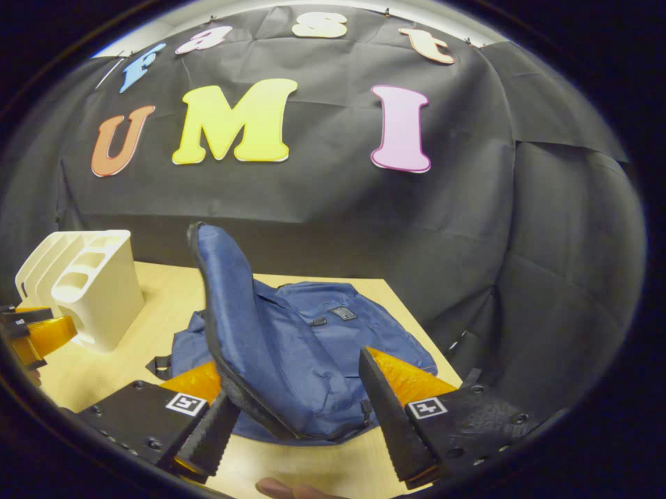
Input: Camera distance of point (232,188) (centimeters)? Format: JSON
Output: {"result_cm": 54.1}
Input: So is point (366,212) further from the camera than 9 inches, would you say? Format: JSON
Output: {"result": true}
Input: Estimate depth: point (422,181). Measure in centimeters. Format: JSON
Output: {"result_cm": 55.7}
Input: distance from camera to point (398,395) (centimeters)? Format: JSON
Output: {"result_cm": 7.6}
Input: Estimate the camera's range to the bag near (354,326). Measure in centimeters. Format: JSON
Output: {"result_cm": 30.1}
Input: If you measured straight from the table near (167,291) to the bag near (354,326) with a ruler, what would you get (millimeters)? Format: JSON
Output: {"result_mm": 460}
